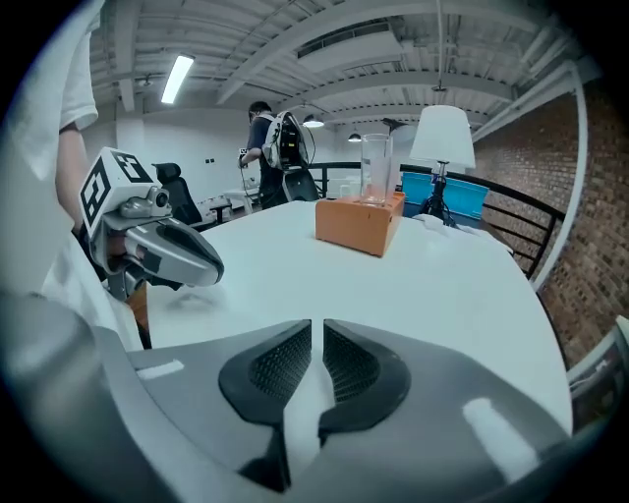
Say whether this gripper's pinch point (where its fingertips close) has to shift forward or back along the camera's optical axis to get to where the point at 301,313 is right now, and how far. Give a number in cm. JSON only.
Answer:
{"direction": "forward", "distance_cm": 5.2}

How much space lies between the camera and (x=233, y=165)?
3.109m

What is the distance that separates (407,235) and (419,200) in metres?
0.447

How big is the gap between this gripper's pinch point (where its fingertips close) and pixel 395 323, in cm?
10.2

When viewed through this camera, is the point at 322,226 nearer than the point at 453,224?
Yes

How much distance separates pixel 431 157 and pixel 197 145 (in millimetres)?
4040

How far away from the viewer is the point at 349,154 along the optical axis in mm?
4872

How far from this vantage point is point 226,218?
1574mm

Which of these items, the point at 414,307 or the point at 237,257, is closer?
the point at 414,307

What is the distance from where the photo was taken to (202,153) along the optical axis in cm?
248.5

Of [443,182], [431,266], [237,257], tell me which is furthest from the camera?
[443,182]

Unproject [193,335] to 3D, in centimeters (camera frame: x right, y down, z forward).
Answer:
(-13.8, 9.8, 12.4)

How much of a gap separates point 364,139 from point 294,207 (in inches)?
14.98

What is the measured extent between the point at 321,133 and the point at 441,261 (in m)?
5.763

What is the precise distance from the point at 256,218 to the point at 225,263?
0.263 metres

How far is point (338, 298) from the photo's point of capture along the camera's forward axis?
0.177 m

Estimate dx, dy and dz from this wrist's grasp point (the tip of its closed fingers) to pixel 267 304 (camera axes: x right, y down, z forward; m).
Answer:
(-0.052, 0.015, 0.064)

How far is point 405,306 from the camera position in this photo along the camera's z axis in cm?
15.6

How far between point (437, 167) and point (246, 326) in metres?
0.748

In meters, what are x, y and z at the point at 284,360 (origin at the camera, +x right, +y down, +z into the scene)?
(-0.020, 0.070, 0.079)

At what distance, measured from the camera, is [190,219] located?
112.1 centimetres

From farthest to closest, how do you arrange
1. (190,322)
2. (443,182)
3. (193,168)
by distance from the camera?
(193,168) → (443,182) → (190,322)

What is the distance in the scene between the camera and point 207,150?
8.336 feet

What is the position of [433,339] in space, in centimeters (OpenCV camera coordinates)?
(12.1, 9.4, 11.4)

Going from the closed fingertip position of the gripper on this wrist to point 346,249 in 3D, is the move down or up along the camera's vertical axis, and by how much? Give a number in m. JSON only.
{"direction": "up", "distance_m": 0.052}

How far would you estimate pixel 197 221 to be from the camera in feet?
3.967

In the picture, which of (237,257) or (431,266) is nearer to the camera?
(431,266)
